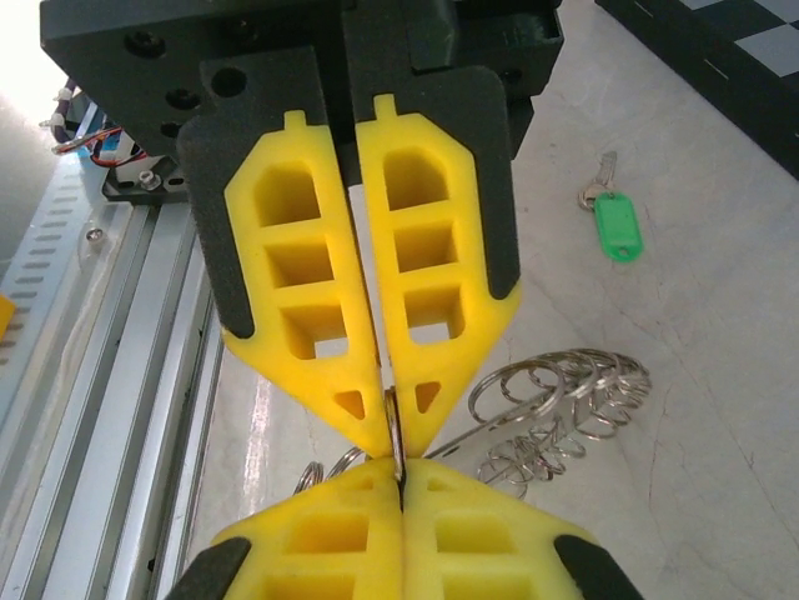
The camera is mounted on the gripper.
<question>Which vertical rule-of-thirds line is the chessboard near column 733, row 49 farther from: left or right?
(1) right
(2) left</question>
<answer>2</answer>
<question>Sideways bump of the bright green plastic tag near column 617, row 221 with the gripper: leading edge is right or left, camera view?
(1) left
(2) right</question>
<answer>2</answer>
